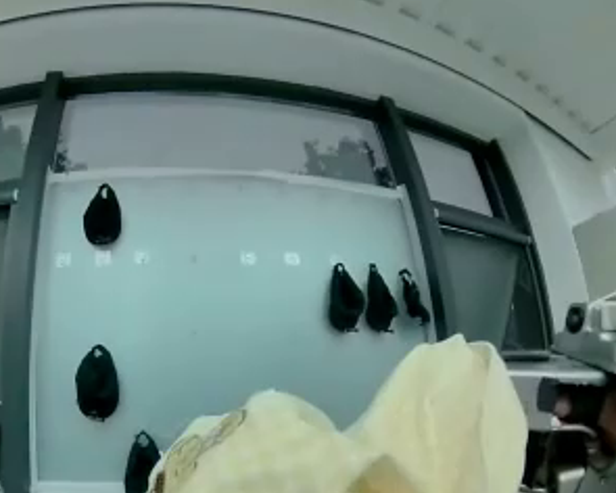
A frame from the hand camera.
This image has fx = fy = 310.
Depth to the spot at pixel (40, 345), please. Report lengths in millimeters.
774 millimeters
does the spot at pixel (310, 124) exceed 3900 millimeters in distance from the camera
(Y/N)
N
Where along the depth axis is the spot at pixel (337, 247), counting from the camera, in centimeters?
142.0 centimeters
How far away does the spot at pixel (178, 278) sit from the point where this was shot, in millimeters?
1086 millimeters
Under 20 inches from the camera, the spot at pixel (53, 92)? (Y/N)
N
